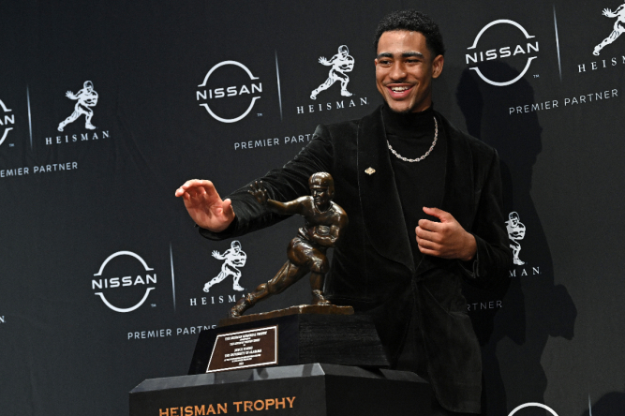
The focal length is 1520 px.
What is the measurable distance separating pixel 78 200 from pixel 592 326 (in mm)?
2563

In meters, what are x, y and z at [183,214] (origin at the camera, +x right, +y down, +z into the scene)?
(-0.61, 0.03, 7.12)

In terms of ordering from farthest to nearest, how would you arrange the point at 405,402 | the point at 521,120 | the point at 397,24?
the point at 521,120 > the point at 397,24 > the point at 405,402

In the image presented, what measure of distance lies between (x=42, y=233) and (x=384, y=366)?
11.2 feet

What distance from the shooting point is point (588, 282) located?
6.34 metres

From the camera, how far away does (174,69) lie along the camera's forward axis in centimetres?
733

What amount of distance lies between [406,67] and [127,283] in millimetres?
2146

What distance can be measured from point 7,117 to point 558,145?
2780 mm

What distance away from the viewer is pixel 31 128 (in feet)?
24.7

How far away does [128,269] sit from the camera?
23.4 ft

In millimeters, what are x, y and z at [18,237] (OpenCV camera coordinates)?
(-1422, 143, 7353)

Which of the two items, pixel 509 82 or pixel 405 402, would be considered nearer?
pixel 405 402

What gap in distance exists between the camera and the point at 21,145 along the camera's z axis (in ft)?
24.7

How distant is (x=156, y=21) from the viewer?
742 centimetres

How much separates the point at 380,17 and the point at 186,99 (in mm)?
1032

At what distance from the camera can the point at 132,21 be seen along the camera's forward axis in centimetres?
745

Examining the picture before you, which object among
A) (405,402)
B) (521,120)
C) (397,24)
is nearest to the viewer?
(405,402)

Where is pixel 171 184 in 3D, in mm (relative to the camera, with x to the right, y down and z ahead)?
(-664, -113, 7190)

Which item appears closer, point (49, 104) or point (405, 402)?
point (405, 402)

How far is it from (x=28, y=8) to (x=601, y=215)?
10.2ft

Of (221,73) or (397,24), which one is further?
(221,73)

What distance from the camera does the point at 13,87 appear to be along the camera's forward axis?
299 inches

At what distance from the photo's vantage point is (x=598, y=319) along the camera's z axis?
6.27m
